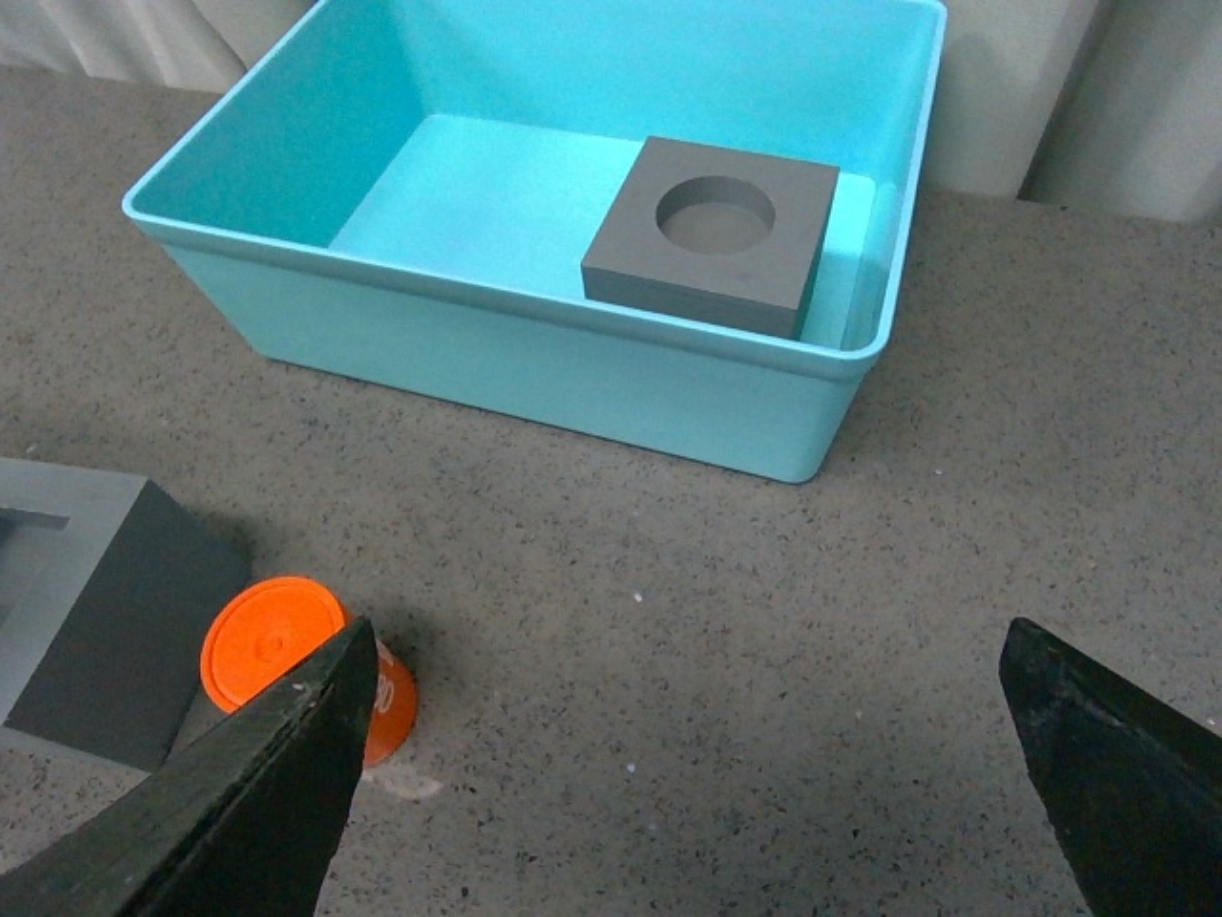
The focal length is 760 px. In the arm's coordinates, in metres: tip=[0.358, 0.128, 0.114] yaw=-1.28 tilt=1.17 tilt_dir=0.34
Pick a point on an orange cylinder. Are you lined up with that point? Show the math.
Orange cylinder: pixel (287, 616)
Where the gripper would land if lowered straight down: (685, 878)
Gap right in the picture ≈ -0.122 m
Gap up in the picture ≈ 0.062 m
Picture right, in the arm's axes = (cos(yaw), sin(yaw)) = (cos(-1.28), sin(-1.28)) = (0.287, -0.958)
Picture up, in the arm's axes = (-sin(yaw), cos(yaw)) = (0.958, 0.287)
Move = gap right × picture right + gap up × picture up = -0.122 × (0.287, -0.958) + 0.062 × (0.958, 0.287) = (0.024, 0.135) m
New position = tip + move = (0.358, 0.128) + (0.024, 0.135) = (0.382, 0.263) m
Distance to move = √(0.024² + 0.135²) = 0.137 m
Lined up (within 0.02 m)? 0.137 ≥ 0.02, so no
